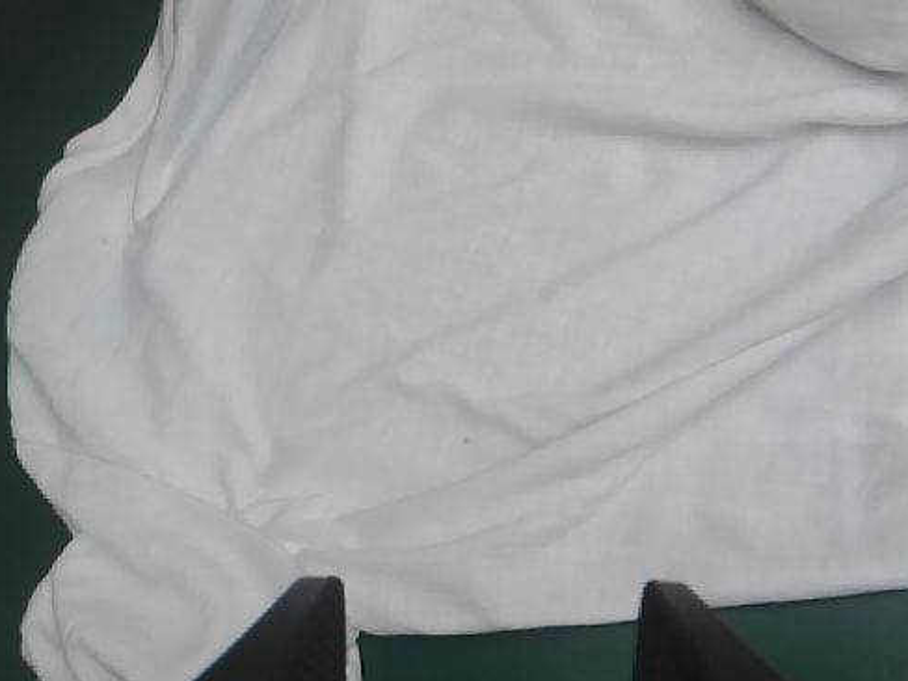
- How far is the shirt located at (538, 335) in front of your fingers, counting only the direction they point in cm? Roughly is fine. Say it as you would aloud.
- twenty-three centimetres
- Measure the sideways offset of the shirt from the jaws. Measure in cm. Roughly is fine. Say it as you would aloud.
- right by two centimetres
